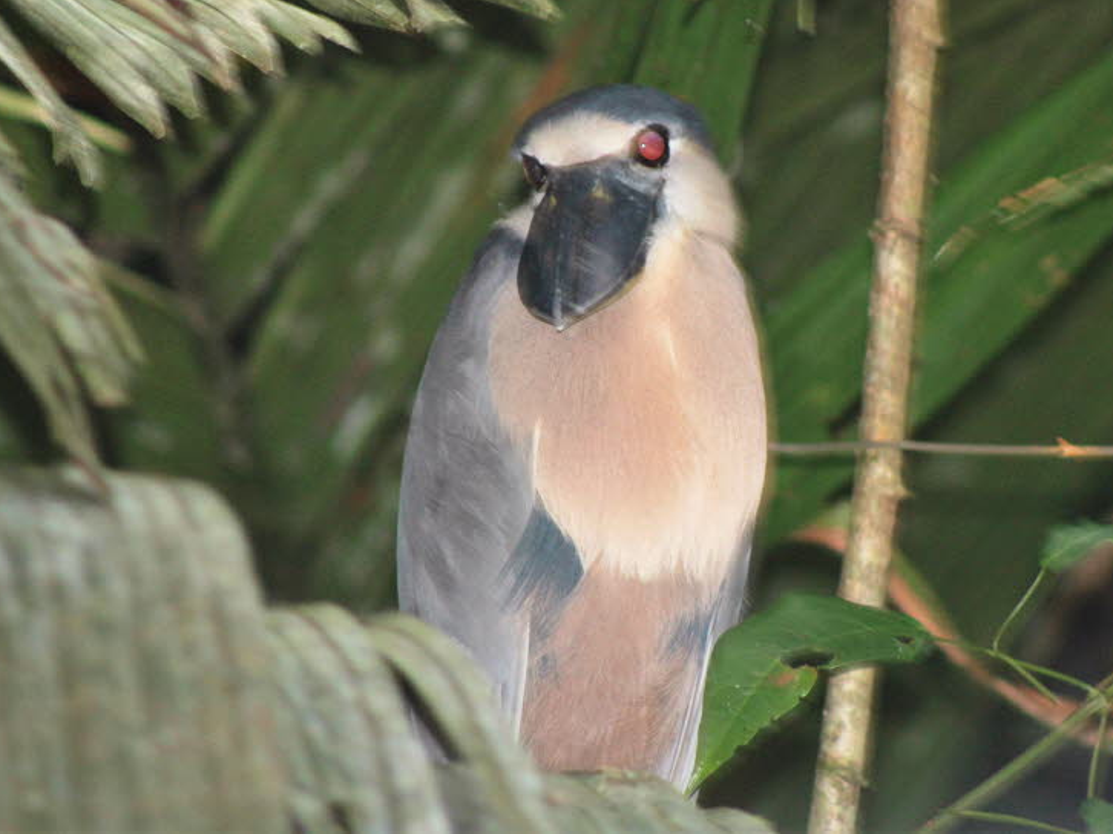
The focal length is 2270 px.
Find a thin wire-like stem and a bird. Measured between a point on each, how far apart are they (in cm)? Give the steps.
Thin wire-like stem: at (1057, 735), depth ≈ 101.9 cm
Bird: at (594, 440), depth ≈ 117.0 cm
Difference across the image ≈ 24.9 cm
Depth difference = 117.0 − 101.9 = 15.1 cm
Total distance = √(difference across the image² + depth difference²) = √(24.9² + 15.1²) = 29.1 cm
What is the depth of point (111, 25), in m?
0.978
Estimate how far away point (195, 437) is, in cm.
129.2
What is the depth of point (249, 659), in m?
0.708
